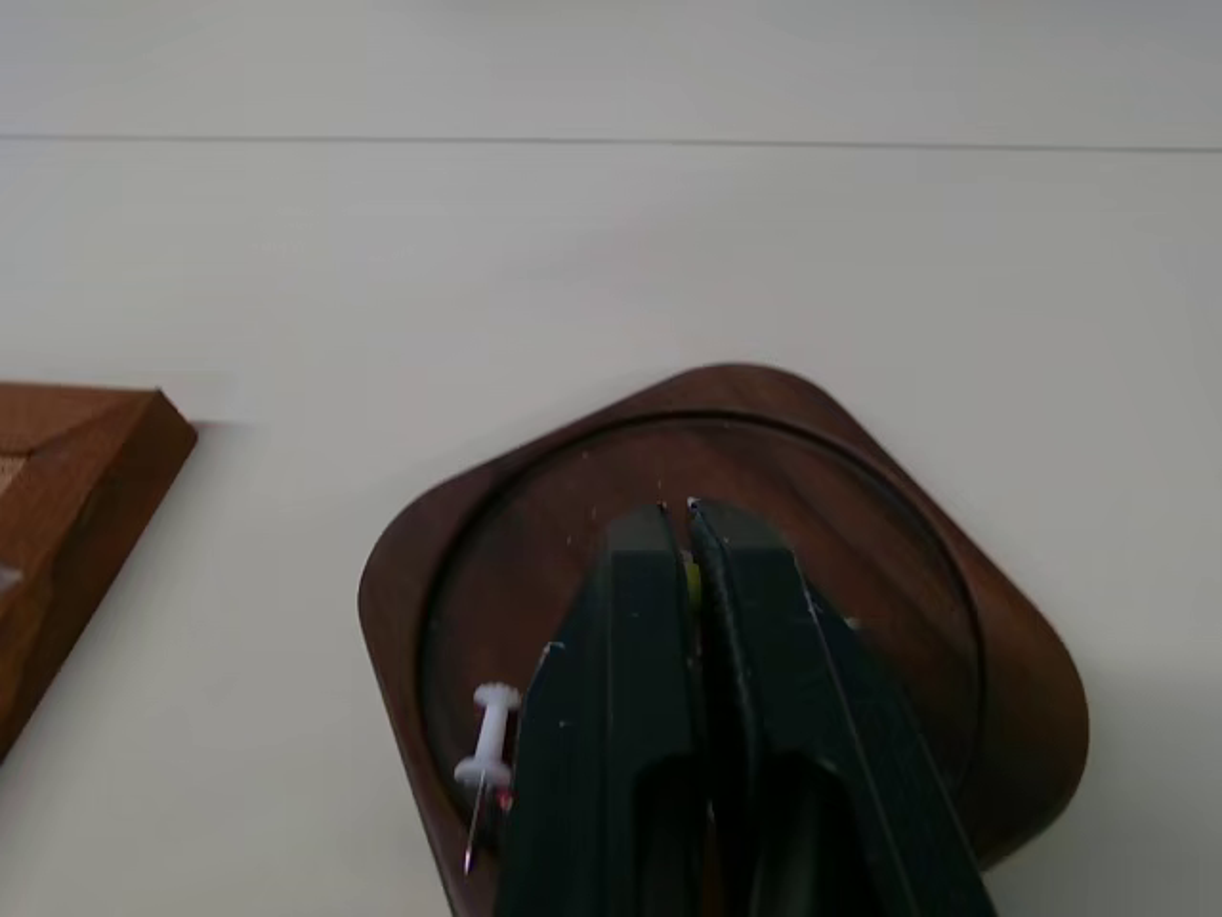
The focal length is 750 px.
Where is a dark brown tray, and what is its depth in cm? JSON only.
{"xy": [472, 577], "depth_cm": 13.0}
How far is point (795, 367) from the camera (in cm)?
16.2
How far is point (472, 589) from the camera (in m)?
0.128
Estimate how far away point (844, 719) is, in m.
0.061
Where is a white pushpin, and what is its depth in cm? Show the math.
Position in the image: (482, 772)
Endpoints: (471, 870), (493, 685)
Size in the image = √((493 - 471)² + (870 - 685)²) = 186 px
Real size ≈ 2.5 cm
Depth = focal length · real size / size in the image = 750 · 2.5 / 186 = 10.1 cm
